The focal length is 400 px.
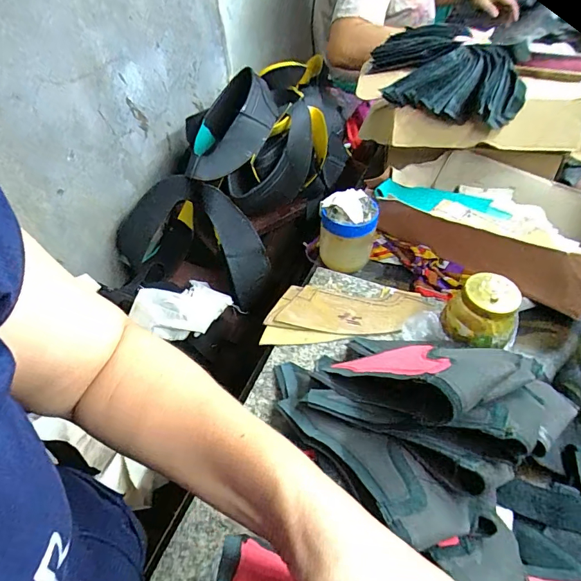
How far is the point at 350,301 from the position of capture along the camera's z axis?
52.4 centimetres

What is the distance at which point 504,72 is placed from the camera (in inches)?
22.59

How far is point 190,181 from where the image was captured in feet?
2.622

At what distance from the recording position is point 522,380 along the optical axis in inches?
12.88

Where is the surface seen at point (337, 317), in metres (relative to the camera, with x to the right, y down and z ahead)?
(0.059, 0.034, 0.502)

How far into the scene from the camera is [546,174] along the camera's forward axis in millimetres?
620

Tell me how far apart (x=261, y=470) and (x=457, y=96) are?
1.912ft

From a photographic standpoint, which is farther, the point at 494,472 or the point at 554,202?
the point at 554,202

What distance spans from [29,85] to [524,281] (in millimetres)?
769

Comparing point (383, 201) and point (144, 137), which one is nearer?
point (383, 201)

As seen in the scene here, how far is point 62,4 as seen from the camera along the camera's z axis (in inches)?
25.49

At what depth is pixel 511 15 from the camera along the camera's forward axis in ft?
3.610

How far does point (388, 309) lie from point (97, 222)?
623mm

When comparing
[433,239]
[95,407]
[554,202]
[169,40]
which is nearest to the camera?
[95,407]

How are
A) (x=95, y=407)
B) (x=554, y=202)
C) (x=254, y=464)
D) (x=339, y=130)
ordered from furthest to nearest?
(x=339, y=130), (x=554, y=202), (x=95, y=407), (x=254, y=464)

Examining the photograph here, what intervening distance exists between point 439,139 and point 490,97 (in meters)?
0.081

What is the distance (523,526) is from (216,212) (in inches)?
26.33

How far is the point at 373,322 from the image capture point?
1.624 ft

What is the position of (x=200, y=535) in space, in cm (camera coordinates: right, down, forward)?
(-8.0, 21.8, 35.9)

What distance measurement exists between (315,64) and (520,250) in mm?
709

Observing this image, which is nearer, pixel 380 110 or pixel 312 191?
pixel 380 110

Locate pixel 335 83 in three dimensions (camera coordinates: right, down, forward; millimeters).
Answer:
(120, -549, 1071)

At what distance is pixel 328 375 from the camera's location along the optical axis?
15.76 inches
